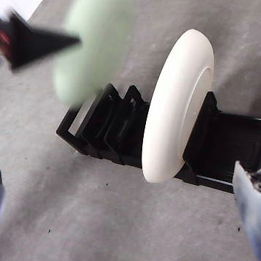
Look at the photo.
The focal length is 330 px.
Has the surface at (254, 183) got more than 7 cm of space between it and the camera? yes
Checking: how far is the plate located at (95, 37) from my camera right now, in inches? 15.5 in
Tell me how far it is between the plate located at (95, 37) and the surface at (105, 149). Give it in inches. 8.6 in
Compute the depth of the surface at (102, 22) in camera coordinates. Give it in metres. 0.396 m
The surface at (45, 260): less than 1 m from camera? yes
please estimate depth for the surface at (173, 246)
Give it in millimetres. 449 mm
